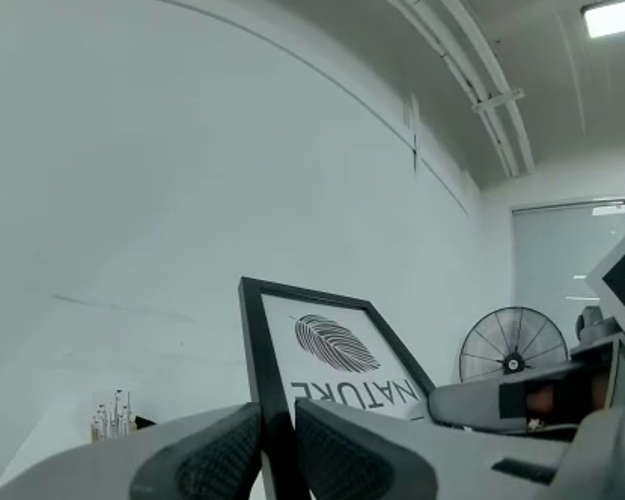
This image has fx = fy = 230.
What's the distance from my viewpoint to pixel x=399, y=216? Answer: It's 113.7 centimetres away.
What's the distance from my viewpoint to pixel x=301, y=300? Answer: It's 19.2 centimetres away.
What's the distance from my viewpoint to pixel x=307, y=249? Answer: It's 76.1 centimetres away.
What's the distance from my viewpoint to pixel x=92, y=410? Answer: It's 25.8 centimetres away.
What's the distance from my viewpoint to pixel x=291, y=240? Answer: It's 72.7 centimetres away.
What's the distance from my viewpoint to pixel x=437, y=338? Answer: It's 130.0 centimetres away.
